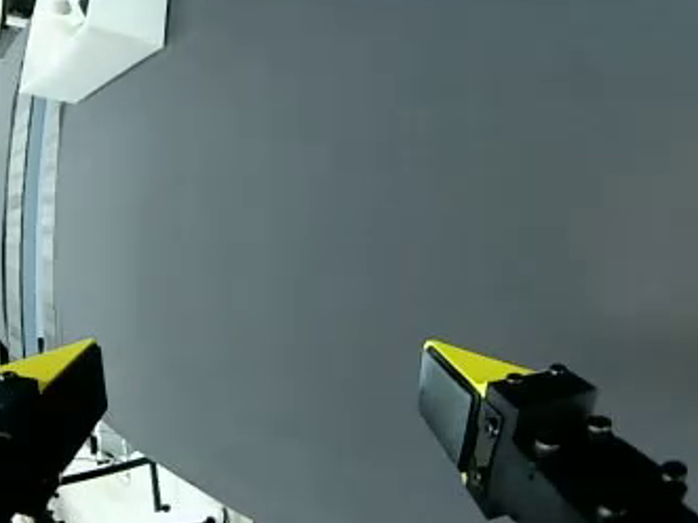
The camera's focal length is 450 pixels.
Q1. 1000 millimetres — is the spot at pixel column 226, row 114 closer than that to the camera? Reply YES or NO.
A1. YES

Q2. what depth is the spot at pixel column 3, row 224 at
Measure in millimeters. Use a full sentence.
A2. The z-distance from the camera to the spot at pixel column 3, row 224 is 1222 millimetres.

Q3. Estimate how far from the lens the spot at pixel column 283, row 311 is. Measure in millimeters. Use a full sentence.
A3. In this image, the depth of the spot at pixel column 283, row 311 is roughly 470 millimetres.

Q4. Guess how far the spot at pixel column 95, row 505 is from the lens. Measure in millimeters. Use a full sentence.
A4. The estimated depth of the spot at pixel column 95, row 505 from the camera is 2731 millimetres.

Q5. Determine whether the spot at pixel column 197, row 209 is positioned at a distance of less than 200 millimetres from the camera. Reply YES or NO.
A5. NO

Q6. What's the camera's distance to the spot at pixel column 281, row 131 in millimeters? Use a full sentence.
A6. In camera coordinates, the spot at pixel column 281, row 131 has a depth of 460 millimetres.

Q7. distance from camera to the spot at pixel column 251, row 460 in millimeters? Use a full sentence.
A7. Relative to the camera, the spot at pixel column 251, row 460 sits at a depth of 507 millimetres.

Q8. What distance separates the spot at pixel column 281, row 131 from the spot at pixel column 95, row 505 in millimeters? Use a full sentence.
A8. Between the spot at pixel column 281, row 131 and the spot at pixel column 95, row 505, the distance is 3624 millimetres.

